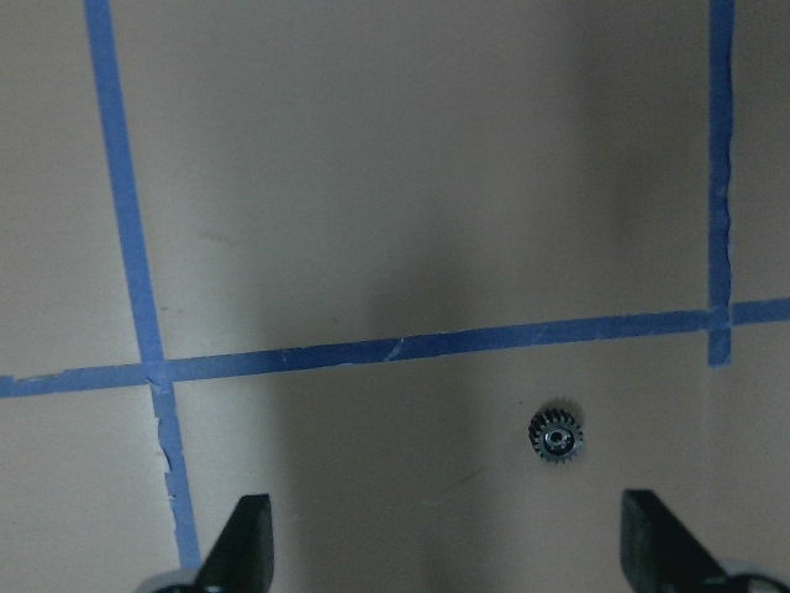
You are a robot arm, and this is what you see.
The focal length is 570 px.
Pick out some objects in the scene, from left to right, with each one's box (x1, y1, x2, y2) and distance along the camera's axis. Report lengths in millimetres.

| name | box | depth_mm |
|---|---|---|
| blue tape | [0, 364, 147, 398] | 250 |
| blue tape | [84, 0, 200, 567] | 236 |
| blue tape | [167, 311, 711, 382] | 246 |
| black gear | [528, 408, 584, 463] | 252 |
| blue tape | [709, 0, 734, 367] | 247 |
| blue tape | [732, 298, 790, 326] | 244 |

